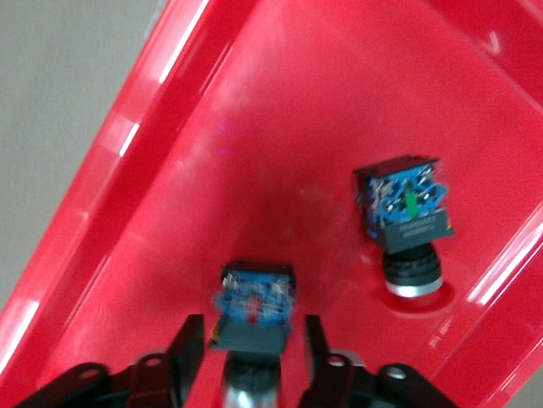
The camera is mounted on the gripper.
Tell me how far into the scene pixel (175, 327) sits, measured from the camera.
Answer: Estimated at 19.1cm.
In this image, is pixel (505, 217) over 13cm away from the camera?
Answer: Yes
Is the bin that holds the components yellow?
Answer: No, the bin is red.
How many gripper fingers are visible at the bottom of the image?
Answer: Two gripper fingers.
What depth would a depth sensor at the camera report for the dark-bodied button at (253, 307)?
Answer: Around 16.4cm.
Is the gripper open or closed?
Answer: The gripper is open, with a gap between its two fingers.
